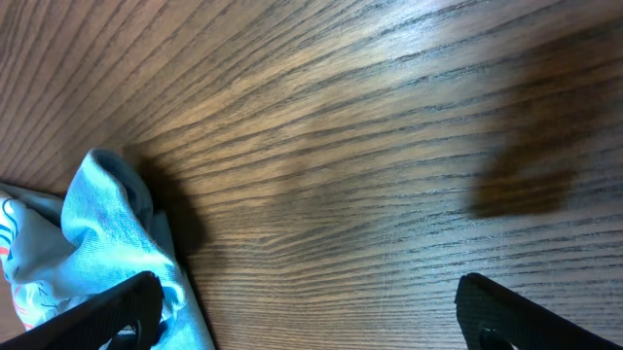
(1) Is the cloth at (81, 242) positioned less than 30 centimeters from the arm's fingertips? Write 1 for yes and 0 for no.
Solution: 1
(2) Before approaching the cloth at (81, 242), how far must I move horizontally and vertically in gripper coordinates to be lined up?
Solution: 13.0 centimeters to the left, 3.9 centimeters down
